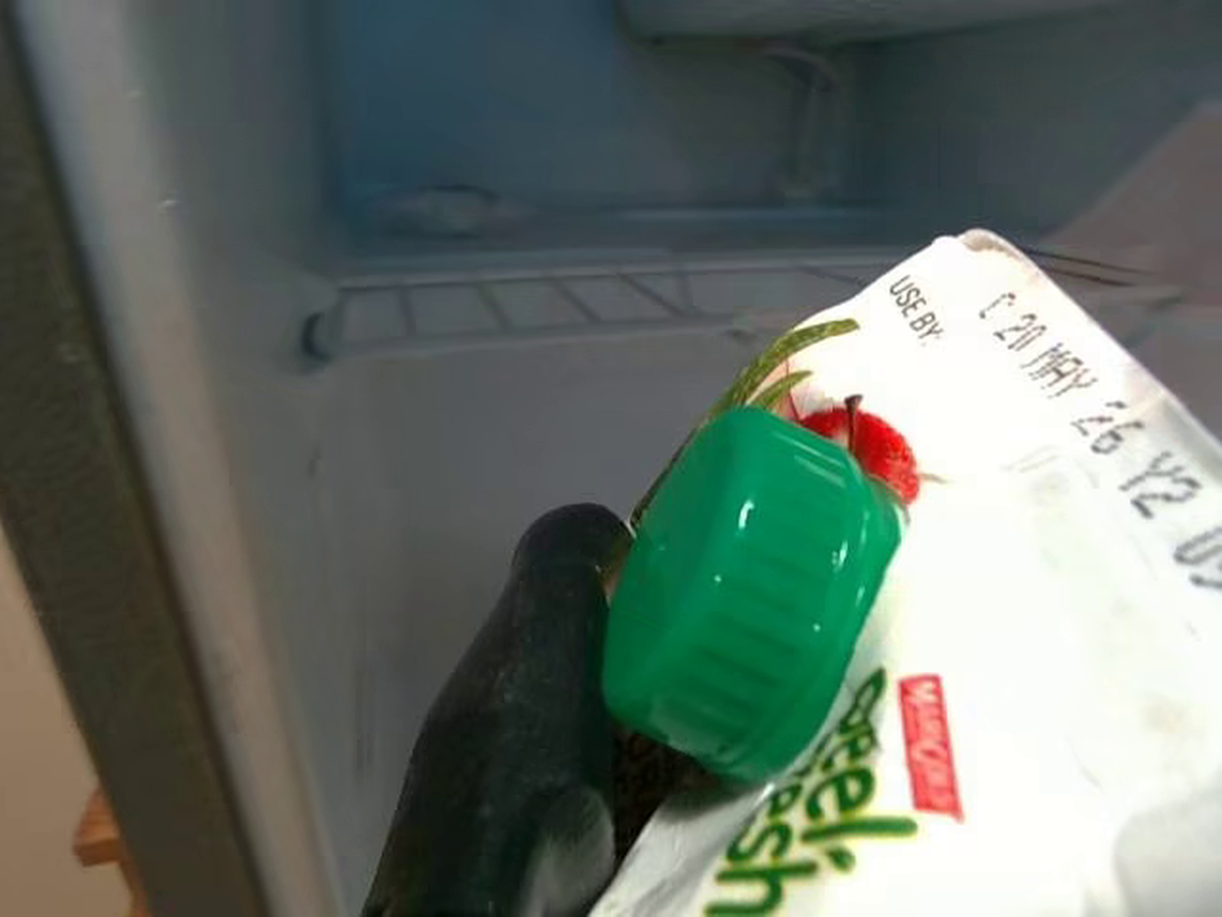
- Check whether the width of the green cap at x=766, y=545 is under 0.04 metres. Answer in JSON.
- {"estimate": true}
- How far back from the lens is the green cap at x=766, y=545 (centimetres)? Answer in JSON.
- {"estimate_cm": 6.0}
